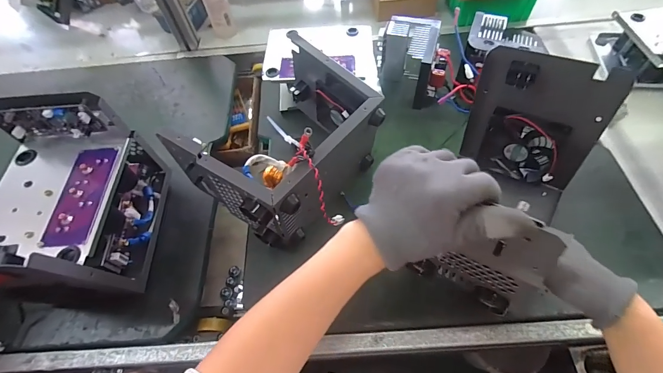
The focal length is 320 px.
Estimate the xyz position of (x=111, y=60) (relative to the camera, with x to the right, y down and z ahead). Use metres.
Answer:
(-0.528, -0.303, 0.777)

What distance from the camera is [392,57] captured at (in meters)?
0.604

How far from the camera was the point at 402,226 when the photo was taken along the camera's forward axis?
0.862ft

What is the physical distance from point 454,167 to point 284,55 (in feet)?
1.490

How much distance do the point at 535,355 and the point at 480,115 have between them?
0.762 meters

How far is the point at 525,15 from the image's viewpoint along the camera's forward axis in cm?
70.1

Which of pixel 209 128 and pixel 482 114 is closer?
pixel 482 114

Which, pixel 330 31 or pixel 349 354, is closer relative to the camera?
pixel 349 354

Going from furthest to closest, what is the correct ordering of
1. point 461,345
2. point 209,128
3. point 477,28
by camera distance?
point 209,128, point 477,28, point 461,345

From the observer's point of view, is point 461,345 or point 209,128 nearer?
point 461,345

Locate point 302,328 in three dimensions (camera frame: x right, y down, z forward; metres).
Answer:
(-0.026, 0.129, 0.295)

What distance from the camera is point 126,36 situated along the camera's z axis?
0.865 meters

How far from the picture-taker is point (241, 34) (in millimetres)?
778

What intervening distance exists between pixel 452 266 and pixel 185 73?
26.84 inches

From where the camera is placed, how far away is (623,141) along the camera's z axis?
548 millimetres

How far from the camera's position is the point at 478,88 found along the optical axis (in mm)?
440

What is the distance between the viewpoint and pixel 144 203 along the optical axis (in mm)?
505

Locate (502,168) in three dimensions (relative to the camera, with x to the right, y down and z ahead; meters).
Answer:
(0.255, -0.027, 0.481)

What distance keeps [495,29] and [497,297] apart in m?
0.451

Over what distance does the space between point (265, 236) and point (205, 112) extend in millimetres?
348

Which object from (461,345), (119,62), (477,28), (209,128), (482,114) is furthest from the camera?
(119,62)

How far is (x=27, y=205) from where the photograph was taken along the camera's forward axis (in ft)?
1.322

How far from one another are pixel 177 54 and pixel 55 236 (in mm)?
529
